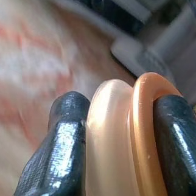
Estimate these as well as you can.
Input: For this image, determine the depth of the spot at (168, 195). I need it in centimetres. Round it.
Output: Its depth is about 7 centimeters.
Input: camera to the bowl located at (139, 153) distance pls
I need it in centimetres. Round it.
Output: I'd say 7 centimeters.
Input: Find out if the spot at (45, 0) is farther than 100 centimeters from the camera
Output: no
Input: Roughly how much farther back than the spot at (12, 59) is the spot at (81, 43) (centimetres)? Round it.
Output: The gap is 24 centimeters.
